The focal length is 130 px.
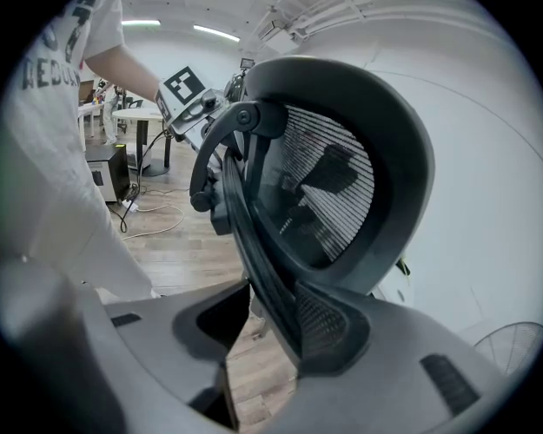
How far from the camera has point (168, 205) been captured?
3.844ft

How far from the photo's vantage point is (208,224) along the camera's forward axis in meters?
1.278

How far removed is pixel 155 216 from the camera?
39.42 inches

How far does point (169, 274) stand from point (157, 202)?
0.810 metres

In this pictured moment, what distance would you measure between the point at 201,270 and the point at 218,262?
0.172m

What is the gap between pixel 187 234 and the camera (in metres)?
1.074

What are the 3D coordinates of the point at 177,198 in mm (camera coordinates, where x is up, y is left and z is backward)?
(206, 1060, -1289)

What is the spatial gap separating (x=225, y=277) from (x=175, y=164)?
1833mm

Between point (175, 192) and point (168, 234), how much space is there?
0.626 metres

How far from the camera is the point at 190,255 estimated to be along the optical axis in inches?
37.78

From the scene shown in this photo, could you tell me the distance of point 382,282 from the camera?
1.384 ft

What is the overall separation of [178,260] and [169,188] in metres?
0.952

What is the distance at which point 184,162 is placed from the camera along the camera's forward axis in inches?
71.33

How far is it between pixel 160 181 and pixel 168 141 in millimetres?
578

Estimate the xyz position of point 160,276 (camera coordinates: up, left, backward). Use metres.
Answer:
(-0.423, 0.784, -0.716)

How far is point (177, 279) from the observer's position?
2.562 feet

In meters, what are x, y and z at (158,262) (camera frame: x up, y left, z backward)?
(-0.342, 0.838, -0.770)

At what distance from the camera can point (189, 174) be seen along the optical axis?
5.481 ft
